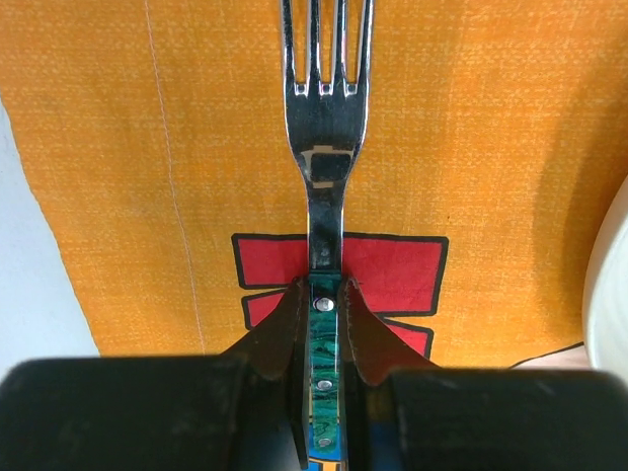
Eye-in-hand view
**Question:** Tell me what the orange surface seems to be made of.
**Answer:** It seems to be made of woven fabric.

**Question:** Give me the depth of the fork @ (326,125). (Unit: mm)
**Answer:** 107 millimeters.

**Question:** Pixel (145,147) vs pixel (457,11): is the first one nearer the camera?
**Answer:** No.

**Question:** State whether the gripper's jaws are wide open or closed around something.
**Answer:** closed around the handle

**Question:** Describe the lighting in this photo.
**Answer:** The scene is brightly lit, with a soft shadow on the right and reflections on the shiny metal.

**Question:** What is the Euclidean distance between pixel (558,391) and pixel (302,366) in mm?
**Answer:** 70 millimeters.

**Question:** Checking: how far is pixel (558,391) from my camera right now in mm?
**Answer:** 31 millimeters.

